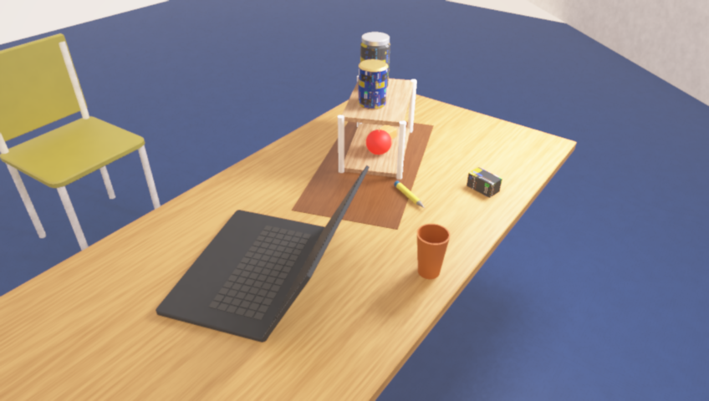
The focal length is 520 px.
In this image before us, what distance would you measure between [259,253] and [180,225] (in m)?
0.232

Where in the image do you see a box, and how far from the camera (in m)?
(484,182), 1.312 m

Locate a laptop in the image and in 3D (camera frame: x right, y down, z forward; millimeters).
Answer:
[252, 272], at (-212, 150, 1078)

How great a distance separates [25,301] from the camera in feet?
3.374

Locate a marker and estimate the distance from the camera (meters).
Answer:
(408, 194), 1.308 meters

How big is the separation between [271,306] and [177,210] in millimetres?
422

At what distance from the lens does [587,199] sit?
272.3 cm

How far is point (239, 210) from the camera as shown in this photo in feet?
4.107

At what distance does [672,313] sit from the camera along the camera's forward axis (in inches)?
82.16

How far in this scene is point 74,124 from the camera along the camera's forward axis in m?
2.385

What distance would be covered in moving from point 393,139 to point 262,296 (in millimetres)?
695

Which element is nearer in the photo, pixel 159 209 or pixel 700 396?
pixel 159 209

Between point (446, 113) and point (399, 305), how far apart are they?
87.1 cm

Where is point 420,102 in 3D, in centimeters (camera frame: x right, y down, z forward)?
(22.4, -33.5, 177.4)

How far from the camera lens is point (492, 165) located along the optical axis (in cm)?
144.6

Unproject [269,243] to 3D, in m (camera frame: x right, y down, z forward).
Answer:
(-0.189, 0.096, 1.155)

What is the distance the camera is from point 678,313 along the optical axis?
2.087 m

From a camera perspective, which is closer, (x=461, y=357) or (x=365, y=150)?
(x=365, y=150)

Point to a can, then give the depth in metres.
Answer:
(372,83), 1.305 metres

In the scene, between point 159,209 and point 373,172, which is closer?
point 159,209

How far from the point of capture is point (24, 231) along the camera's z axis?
2481 mm
